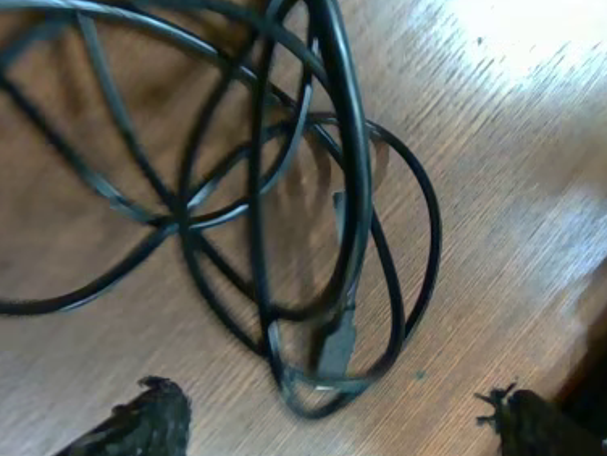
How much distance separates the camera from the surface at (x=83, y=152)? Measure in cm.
14.1 cm
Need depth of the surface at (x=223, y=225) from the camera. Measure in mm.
159 mm
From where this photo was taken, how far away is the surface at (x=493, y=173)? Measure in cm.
18.3 cm
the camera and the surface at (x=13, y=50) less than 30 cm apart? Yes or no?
Yes
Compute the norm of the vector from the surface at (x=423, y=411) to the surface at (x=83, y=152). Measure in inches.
6.4 in
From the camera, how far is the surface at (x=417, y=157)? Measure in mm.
171 mm
